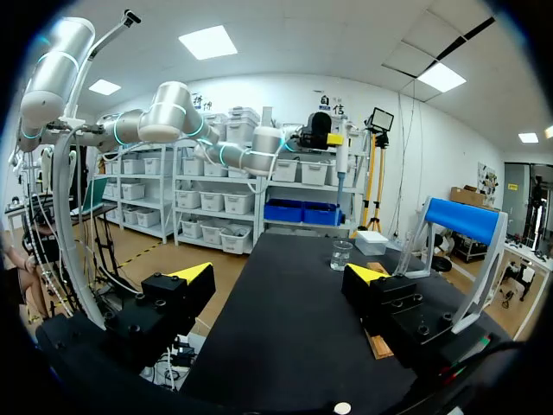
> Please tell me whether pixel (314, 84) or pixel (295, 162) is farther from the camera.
Pixel (314, 84)
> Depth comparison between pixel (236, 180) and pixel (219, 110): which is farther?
Pixel (219, 110)
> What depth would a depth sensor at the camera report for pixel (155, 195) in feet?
8.7 ft
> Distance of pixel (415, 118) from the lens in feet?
7.2 ft
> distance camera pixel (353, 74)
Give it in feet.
6.7 ft
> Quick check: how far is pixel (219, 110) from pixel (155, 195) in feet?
5.9 ft
